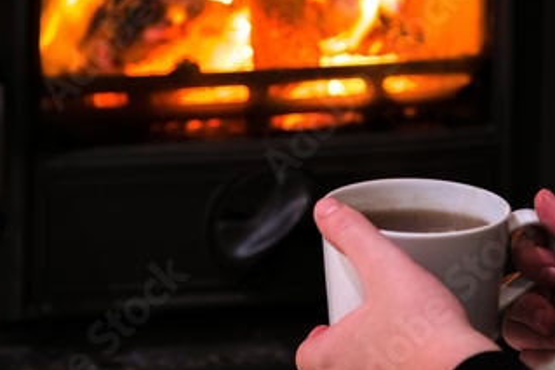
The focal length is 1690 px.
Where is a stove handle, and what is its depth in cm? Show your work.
Position in the image: (256, 216)
Opposite edges: (211, 252), (307, 174)
Size in pixels = sqrt((307 - 211)^2 + (252 - 174)^2) = 124 px
True size: about 9.9 cm
Depth = focal length * true size / size in pixels = 1690 * 9.9 / 124 = 134.9 cm
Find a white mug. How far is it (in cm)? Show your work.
Position in the image: (439, 249)
Opposite edges: (324, 240), (533, 284)
Size in pixels = sqrt((533 - 324)^2 + (284 - 240)^2) = 214 px
True size: about 11.9 cm
Depth = focal length * true size / size in pixels = 1690 * 11.9 / 214 = 94.0 cm
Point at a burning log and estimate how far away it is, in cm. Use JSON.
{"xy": [138, 19], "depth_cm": 134.6}
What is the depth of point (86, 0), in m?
1.335
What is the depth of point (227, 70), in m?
1.361
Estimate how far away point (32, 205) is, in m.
1.329
